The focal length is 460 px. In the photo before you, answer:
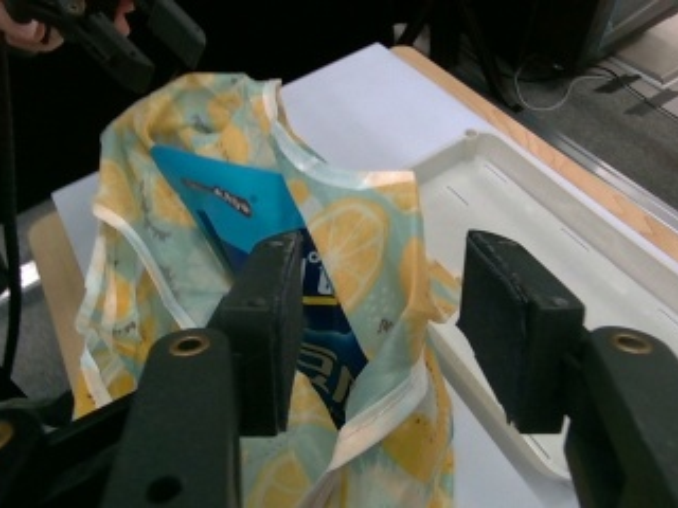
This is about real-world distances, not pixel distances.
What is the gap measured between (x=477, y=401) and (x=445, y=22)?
1537mm

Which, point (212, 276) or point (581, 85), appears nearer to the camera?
point (212, 276)

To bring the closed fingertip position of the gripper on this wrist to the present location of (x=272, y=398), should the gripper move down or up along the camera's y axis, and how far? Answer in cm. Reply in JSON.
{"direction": "down", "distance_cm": 1.7}

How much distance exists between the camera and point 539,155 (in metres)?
0.556

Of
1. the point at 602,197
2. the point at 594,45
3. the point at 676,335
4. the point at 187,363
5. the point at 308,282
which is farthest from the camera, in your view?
the point at 594,45

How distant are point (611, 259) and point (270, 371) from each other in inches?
17.95

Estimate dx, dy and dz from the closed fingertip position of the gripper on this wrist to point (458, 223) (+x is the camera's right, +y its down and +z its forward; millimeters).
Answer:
(114, -39, 374)

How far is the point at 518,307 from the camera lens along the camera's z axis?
0.076m

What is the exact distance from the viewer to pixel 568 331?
7.2 cm

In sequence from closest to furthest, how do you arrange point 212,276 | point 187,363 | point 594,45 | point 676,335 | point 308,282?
point 187,363 < point 308,282 < point 212,276 < point 676,335 < point 594,45

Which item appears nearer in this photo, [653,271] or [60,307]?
[653,271]

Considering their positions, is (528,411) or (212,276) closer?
(528,411)

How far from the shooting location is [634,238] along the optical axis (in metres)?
0.415

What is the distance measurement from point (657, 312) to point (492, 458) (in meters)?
0.204

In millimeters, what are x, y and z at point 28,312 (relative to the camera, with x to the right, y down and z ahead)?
(-887, 167, 1343)

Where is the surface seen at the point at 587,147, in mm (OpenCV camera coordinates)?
(790, -340, 1425)

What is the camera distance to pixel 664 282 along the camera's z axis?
15.72 inches

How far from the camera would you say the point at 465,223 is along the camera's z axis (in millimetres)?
485

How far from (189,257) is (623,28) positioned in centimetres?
186.7

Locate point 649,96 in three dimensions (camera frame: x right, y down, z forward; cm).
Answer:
(106.0, -54.0, 152.0)

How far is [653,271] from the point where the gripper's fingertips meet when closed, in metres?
0.400

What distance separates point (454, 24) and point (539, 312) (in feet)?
5.758

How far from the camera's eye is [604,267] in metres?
0.434

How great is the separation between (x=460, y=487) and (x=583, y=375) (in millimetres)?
328

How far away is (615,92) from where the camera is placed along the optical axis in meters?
1.553

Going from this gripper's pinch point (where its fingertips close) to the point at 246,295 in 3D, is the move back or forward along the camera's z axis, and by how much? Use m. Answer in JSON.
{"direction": "back", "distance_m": 0.035}

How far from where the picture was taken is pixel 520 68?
1.625 metres
